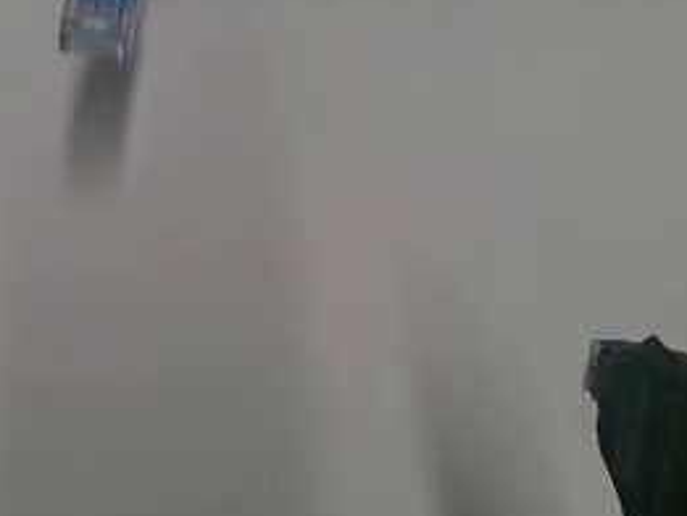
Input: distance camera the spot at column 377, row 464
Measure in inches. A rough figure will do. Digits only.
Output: 6
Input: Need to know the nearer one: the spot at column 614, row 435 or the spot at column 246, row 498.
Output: spot at column 614, row 435
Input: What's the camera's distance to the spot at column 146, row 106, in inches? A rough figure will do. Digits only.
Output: 8
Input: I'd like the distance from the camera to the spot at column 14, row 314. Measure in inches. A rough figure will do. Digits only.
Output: 6
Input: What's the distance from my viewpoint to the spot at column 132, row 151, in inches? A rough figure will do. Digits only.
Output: 7
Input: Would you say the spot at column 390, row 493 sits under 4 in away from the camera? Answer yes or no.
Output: No
